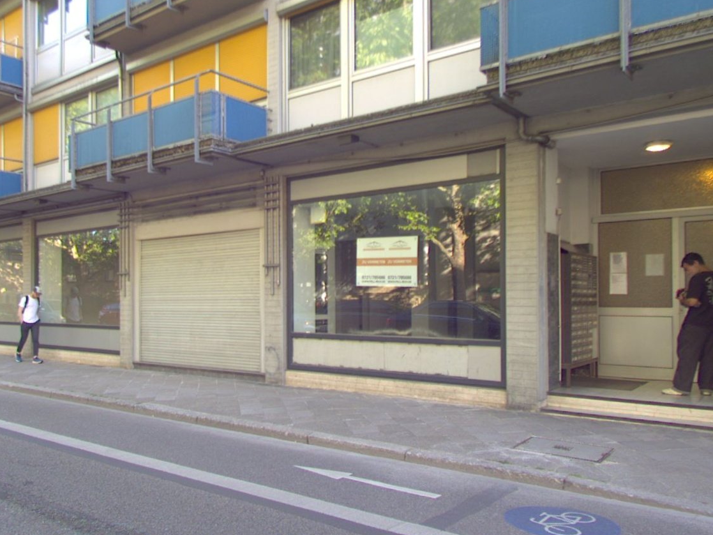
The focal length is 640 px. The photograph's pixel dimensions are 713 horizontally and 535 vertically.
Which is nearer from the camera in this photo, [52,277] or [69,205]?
[69,205]

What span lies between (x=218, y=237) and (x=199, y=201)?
0.88 m

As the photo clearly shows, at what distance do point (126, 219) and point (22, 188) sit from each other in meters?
4.27

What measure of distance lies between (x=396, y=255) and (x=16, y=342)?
966 cm

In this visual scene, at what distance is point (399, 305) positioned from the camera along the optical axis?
2084 cm

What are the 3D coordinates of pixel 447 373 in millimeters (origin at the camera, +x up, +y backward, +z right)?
(-1408, -8920, 1200)

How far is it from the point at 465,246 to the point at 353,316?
4.29 meters

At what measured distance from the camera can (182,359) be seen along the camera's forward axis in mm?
11751

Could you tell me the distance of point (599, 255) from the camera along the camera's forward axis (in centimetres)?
1006

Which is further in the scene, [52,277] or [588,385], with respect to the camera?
[52,277]

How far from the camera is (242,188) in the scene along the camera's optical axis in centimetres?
1075

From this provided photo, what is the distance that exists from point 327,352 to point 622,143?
15.9ft

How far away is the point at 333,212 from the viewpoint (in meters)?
11.6

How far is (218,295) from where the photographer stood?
1128 centimetres

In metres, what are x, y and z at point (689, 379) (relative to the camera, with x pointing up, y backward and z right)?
(-1.32, -8.33, 3.92)

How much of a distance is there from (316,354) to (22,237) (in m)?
9.21

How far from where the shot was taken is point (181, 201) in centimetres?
1184

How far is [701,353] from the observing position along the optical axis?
8330 mm

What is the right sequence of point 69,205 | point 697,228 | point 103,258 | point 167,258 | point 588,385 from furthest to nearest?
1. point 103,258
2. point 69,205
3. point 167,258
4. point 697,228
5. point 588,385

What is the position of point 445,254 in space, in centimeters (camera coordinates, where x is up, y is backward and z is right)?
(28, -1548, 203)

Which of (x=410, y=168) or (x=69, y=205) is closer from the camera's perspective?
(x=410, y=168)

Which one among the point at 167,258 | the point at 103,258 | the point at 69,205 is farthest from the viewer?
the point at 103,258

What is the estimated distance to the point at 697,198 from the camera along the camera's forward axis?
9.64 metres
